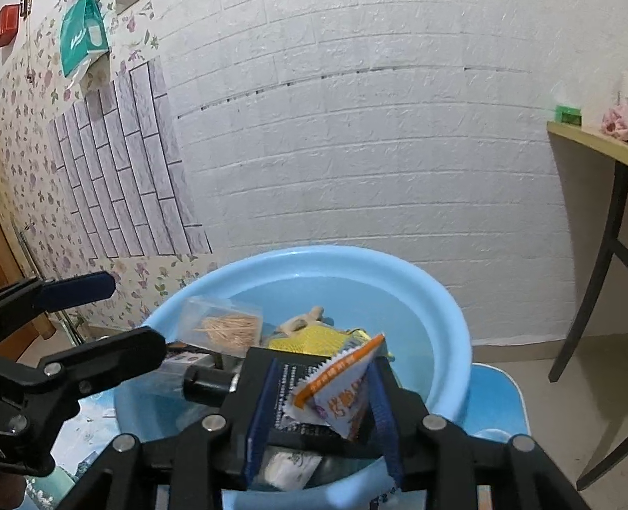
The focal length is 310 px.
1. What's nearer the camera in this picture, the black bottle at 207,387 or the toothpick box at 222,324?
black bottle
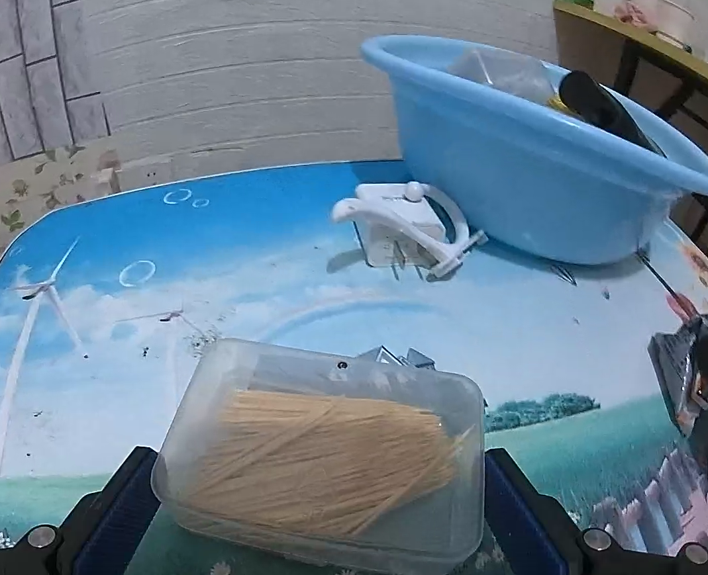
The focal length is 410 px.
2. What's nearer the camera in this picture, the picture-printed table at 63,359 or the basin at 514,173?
picture-printed table
